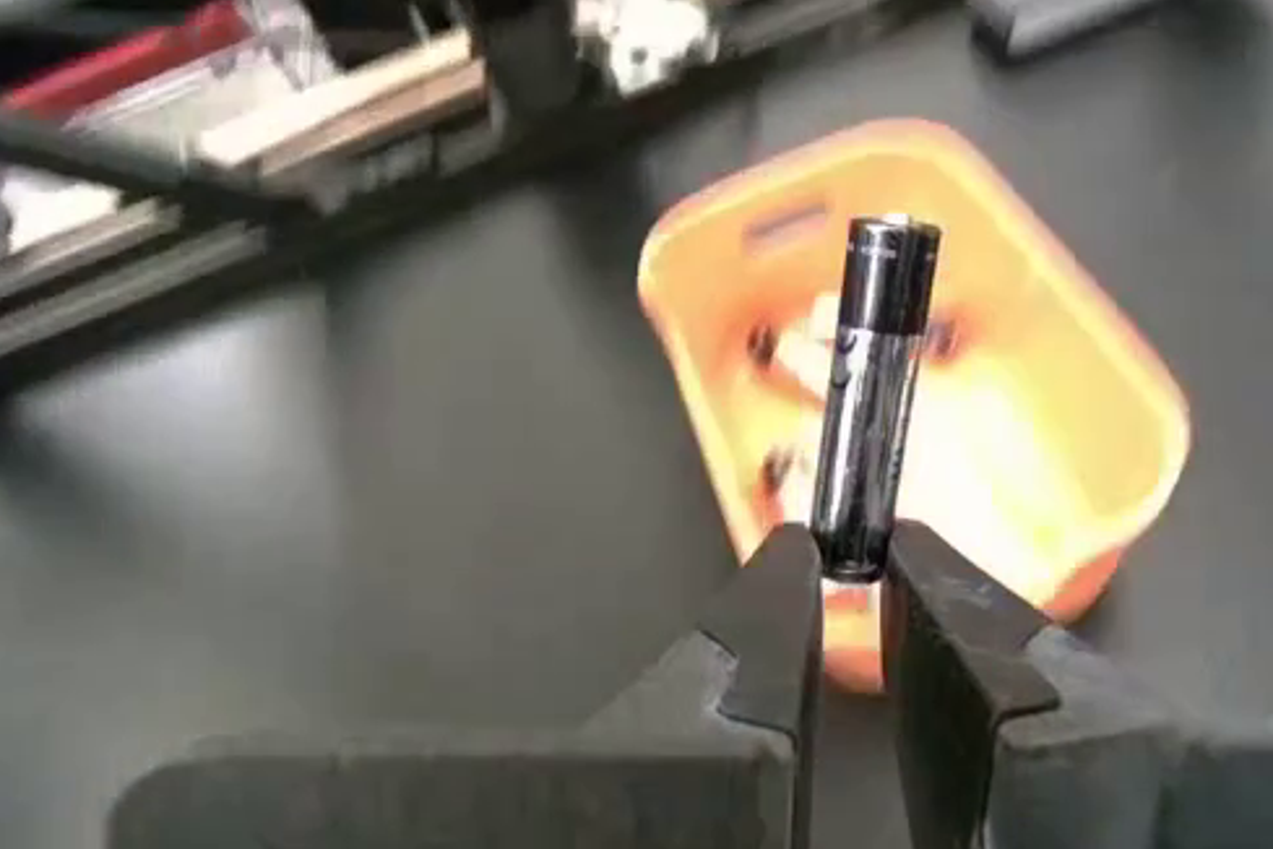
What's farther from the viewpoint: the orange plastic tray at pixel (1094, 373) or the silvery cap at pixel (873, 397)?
The orange plastic tray
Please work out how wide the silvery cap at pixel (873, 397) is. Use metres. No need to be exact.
~0.01 meters
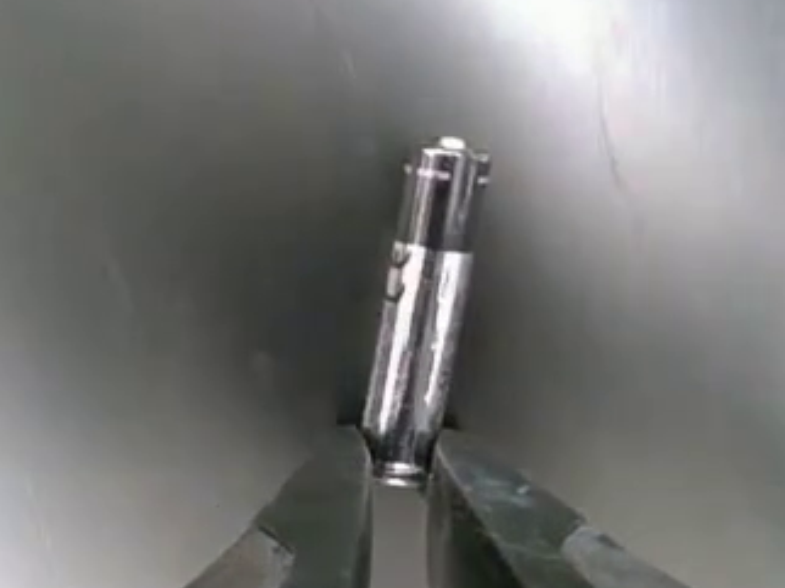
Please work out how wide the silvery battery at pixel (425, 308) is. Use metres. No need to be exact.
~0.01 meters
